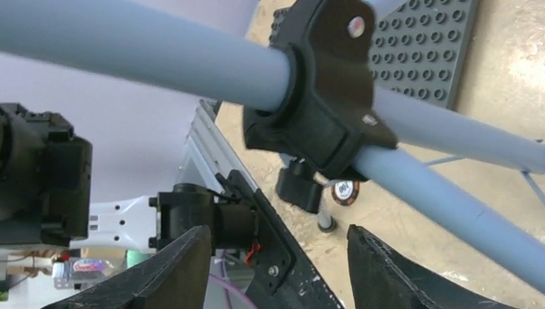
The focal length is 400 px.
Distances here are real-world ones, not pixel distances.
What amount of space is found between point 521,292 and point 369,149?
0.25m

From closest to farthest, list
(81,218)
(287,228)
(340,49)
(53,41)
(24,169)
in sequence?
(53,41) → (340,49) → (24,169) → (81,218) → (287,228)

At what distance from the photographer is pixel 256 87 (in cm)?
10.9

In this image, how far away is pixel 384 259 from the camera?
0.11 m

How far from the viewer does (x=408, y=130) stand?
14.5cm

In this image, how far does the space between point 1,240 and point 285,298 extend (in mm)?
337

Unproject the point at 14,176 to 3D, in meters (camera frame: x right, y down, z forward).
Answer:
(-0.119, 0.010, 0.182)

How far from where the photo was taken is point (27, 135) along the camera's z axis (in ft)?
0.63

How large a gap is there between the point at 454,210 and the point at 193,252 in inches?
3.03

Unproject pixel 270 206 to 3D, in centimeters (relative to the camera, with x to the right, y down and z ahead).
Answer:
(-0.2, 7.1, 53.8)

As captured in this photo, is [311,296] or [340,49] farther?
[311,296]

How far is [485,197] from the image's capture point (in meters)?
0.31

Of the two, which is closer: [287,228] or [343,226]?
[343,226]

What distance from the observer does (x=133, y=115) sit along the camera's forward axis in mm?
702

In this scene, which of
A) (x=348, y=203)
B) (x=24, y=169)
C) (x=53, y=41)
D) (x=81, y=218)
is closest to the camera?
(x=53, y=41)

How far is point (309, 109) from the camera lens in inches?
4.37

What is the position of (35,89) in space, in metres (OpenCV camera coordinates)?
(-0.356, -0.097, 0.606)

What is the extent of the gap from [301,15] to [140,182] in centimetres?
71.7

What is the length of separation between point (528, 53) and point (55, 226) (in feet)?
1.14

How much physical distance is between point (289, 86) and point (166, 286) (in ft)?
0.20

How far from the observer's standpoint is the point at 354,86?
0.394ft

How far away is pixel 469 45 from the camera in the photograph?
336 mm

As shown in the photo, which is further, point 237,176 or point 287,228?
point 237,176
